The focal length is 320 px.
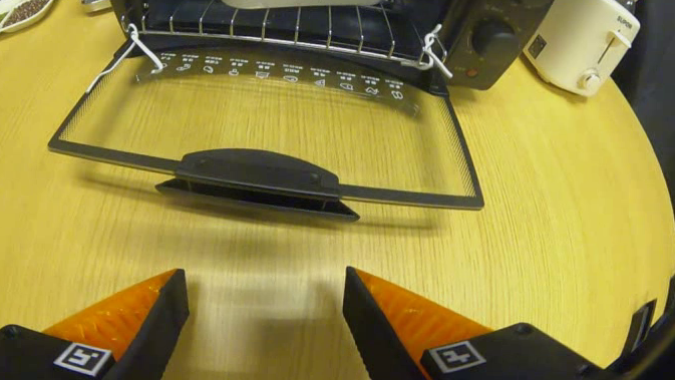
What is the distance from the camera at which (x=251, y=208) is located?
6.68 inches

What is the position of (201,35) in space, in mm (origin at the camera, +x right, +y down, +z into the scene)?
(-98, -131, 198)

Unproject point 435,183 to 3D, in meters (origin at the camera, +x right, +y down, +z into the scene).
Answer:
(0.067, -0.003, 0.213)

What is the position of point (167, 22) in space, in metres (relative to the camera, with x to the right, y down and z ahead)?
(-0.128, -0.149, 0.194)

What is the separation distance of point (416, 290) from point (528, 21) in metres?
0.233

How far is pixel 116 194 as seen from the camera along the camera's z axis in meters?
0.161

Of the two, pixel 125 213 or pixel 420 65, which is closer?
pixel 125 213

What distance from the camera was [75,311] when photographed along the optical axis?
0.387 ft

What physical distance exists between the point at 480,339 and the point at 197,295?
0.132 m

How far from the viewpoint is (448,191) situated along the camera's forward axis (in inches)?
8.32

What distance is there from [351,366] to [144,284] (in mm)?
112

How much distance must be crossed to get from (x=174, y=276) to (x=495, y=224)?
0.675ft

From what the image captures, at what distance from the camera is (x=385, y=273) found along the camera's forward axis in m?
0.177

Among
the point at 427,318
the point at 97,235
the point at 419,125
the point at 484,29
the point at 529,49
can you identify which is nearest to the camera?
the point at 427,318

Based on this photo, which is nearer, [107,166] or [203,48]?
[107,166]

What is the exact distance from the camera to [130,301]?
4.06 inches

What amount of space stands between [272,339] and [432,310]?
0.080 m

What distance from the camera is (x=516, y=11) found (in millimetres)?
178

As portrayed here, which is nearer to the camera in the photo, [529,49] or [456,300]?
[456,300]

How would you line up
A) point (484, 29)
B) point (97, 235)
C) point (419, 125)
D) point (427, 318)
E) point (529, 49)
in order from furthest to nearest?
point (529, 49) → point (419, 125) → point (484, 29) → point (97, 235) → point (427, 318)

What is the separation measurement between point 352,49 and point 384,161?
0.095 meters

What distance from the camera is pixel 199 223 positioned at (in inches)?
6.57

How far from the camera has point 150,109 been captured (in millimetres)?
197
